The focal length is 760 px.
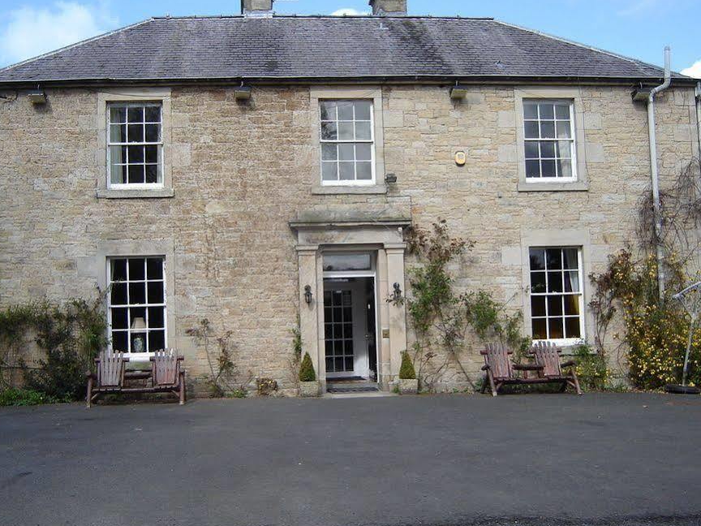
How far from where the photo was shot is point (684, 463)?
7199 mm

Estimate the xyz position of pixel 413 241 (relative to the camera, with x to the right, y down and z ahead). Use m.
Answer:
(1.08, -0.37, 13.04)

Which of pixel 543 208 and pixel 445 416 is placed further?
pixel 543 208

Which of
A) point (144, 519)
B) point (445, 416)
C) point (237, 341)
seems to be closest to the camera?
point (144, 519)

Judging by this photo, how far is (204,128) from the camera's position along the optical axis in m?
13.0

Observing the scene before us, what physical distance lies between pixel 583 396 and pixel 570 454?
4.90 metres

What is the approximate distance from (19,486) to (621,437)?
6226mm

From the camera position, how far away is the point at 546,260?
13540 millimetres

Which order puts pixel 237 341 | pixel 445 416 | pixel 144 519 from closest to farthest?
1. pixel 144 519
2. pixel 445 416
3. pixel 237 341

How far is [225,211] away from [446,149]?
3989 millimetres

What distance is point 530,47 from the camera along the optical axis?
14.7 m

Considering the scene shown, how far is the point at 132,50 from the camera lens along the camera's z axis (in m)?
13.9

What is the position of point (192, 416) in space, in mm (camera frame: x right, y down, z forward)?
(-2202, 2145, 10529)

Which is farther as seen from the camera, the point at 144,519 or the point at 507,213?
the point at 507,213

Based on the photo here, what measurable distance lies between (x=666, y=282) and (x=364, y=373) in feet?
18.7

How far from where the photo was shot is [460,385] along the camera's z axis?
12967 mm

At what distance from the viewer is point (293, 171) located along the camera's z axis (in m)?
13.0

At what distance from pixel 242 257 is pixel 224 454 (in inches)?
213

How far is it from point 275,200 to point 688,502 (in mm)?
8542

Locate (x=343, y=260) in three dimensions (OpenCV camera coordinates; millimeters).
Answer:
(-123, -36, 13429)

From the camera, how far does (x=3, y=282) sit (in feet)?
41.2

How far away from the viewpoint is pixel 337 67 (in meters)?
13.4

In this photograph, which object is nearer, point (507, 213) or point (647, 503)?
point (647, 503)
